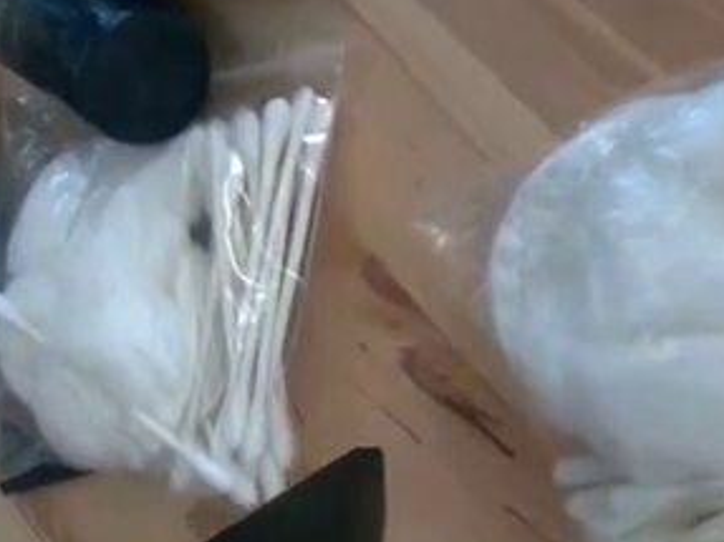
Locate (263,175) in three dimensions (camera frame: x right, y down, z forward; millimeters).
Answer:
(-19, -19, 174)

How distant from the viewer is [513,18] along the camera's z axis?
0.153m

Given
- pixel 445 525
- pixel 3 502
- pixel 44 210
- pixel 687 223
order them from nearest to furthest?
pixel 687 223 → pixel 445 525 → pixel 44 210 → pixel 3 502

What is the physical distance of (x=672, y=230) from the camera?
0.119 m

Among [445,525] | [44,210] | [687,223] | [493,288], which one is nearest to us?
[687,223]

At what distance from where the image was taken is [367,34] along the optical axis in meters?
0.171

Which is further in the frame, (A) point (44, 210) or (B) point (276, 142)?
(A) point (44, 210)

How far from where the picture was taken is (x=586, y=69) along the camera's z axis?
14.6 centimetres

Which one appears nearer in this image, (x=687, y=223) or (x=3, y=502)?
(x=687, y=223)

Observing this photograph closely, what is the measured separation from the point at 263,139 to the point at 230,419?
2.23 inches

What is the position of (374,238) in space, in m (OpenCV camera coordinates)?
(0.003, -0.007, 0.173)

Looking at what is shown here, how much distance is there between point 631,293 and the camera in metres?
0.122

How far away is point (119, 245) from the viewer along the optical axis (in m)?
0.184

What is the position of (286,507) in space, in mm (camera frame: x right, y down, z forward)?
(-7, 24, 85)

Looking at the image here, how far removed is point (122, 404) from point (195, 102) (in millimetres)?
64

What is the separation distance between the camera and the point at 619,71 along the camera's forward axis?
14.3 cm

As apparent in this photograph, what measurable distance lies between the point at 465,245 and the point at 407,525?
6.2 centimetres

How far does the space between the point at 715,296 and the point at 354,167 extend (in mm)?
84

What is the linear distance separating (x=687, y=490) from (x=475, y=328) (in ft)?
0.177

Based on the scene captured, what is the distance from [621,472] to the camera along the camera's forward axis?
13.0cm

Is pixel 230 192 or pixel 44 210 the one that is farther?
pixel 44 210

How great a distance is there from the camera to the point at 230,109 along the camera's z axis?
0.605ft

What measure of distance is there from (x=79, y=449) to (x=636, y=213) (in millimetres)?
133
